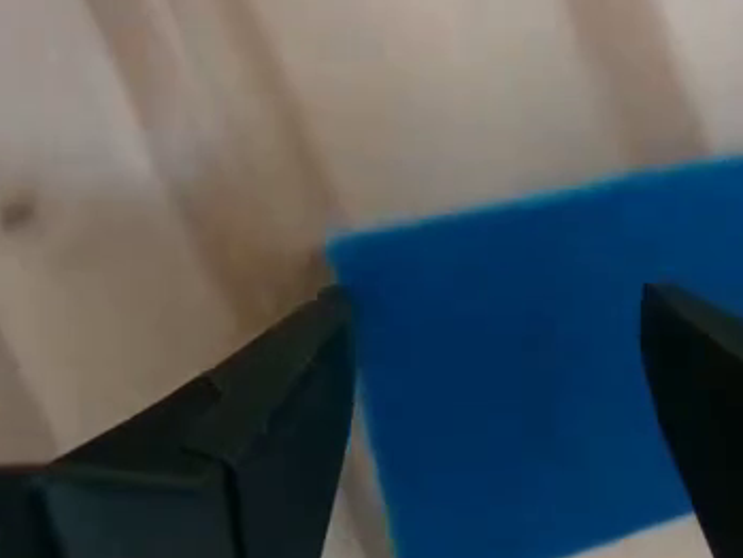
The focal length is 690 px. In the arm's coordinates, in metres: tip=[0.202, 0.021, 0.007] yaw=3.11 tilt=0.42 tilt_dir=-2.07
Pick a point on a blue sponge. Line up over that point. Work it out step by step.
Blue sponge: pixel (565, 448)
Going straight down, the gripper lands at: (490, 307)
Gap right in the image ≈ 0.015 m
Gap up in the image ≈ -0.027 m
Image right, in the arm's axes = (cos(yaw), sin(yaw)) = (cos(3.11), sin(3.11)) = (-1.000, 0.032)
Image up, in the arm's axes = (-sin(yaw), cos(yaw)) = (-0.032, -1.000)
Move = gap right * image right + gap up * image up = 0.015 * (-1.000, 0.032) + (-0.027) * (-0.032, -1.000) = (-0.014, 0.027) m
New position = tip + move = (0.202, 0.021) + (-0.014, 0.027) = (0.188, 0.048) m
Distance to move = sqrt((-0.014)^2 + 0.027^2) = 0.030 m
Lined up before the move (within 0.02 m)? 0.030 >= 0.02, so no
